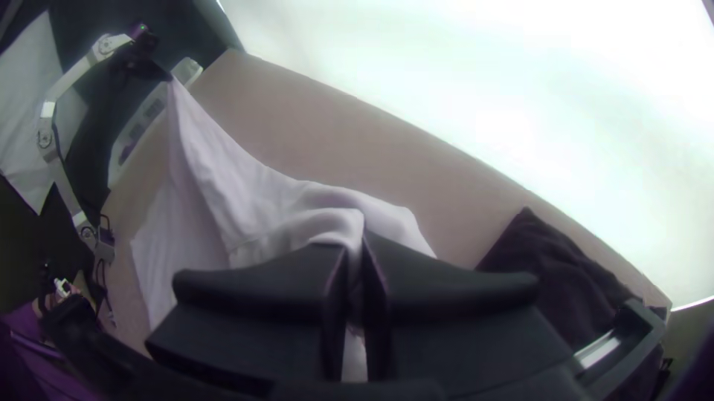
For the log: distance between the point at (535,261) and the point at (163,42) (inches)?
About 73.4in.
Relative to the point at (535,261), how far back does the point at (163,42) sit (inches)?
About 36.0in.
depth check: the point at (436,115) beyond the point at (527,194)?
Yes.
